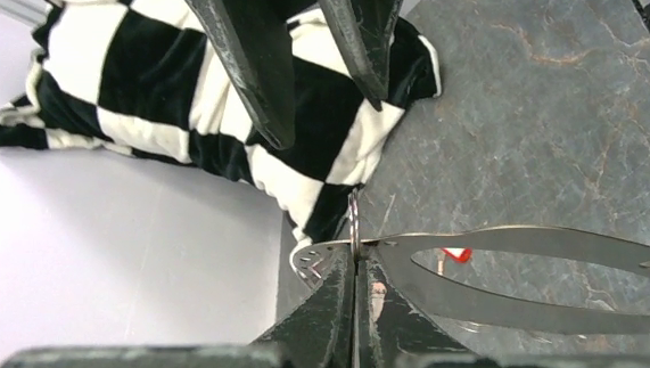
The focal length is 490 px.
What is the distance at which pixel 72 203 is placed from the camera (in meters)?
0.82

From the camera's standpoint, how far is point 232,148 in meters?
0.81

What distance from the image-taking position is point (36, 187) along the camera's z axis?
0.80 m

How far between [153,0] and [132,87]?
0.14 metres

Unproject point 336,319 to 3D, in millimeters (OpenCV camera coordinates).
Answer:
(2, 25, 92)

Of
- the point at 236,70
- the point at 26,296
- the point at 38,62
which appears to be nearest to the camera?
the point at 236,70

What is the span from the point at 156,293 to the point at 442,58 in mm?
584

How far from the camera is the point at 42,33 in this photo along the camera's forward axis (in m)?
0.82

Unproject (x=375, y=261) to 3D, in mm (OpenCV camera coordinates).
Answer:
(14, 21, 133)

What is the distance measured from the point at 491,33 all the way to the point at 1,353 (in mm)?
770

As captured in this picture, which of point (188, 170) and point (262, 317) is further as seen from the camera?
point (188, 170)

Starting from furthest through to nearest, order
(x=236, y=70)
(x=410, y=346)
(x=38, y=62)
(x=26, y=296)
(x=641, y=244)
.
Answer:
(x=38, y=62) → (x=26, y=296) → (x=641, y=244) → (x=236, y=70) → (x=410, y=346)

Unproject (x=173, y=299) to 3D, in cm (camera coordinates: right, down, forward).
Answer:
(-24.8, 19.1, 83.0)

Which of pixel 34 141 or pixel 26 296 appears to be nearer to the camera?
pixel 26 296

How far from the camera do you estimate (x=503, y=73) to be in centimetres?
59.7

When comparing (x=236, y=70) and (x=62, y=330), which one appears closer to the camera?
(x=236, y=70)

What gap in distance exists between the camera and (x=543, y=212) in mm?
478

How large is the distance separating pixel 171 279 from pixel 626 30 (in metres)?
0.74

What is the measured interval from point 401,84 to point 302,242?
0.30m

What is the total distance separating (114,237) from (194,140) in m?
0.21

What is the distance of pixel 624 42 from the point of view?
465mm

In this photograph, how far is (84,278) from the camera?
0.77 metres

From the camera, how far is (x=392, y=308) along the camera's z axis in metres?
0.10
